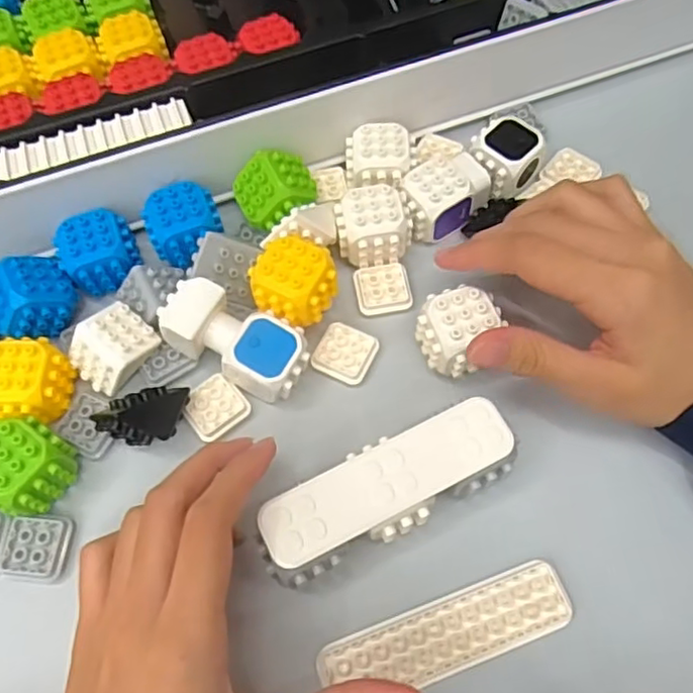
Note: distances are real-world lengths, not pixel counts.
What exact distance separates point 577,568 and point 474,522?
0.151ft

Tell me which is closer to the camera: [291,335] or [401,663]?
[401,663]

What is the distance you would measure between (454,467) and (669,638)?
112 millimetres

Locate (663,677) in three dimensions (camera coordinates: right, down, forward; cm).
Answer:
(12.5, 13.1, 25.2)

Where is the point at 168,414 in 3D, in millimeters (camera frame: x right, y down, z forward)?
(-80, 31, 286)

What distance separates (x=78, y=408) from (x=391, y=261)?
17.1cm

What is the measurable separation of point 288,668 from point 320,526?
0.214 feet

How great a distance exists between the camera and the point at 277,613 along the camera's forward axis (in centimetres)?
27.2

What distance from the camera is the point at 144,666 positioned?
20.9cm

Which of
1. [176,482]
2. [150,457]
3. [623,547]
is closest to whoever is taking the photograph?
[176,482]

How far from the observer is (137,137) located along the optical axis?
0.322m

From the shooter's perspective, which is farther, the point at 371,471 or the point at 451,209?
the point at 451,209

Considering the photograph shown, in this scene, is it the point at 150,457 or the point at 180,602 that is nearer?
the point at 180,602

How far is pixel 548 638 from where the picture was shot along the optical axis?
0.260m

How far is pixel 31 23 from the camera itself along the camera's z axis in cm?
37.2

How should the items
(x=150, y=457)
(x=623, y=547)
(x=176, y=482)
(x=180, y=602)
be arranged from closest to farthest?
1. (x=180, y=602)
2. (x=176, y=482)
3. (x=623, y=547)
4. (x=150, y=457)

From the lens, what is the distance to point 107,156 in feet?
1.051

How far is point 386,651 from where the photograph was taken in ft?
0.848

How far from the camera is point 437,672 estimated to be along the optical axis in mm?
253

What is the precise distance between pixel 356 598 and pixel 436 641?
0.122ft

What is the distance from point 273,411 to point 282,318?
46mm

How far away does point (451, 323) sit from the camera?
288 millimetres

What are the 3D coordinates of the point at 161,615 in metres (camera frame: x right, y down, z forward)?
(-0.063, 0.091, 0.215)
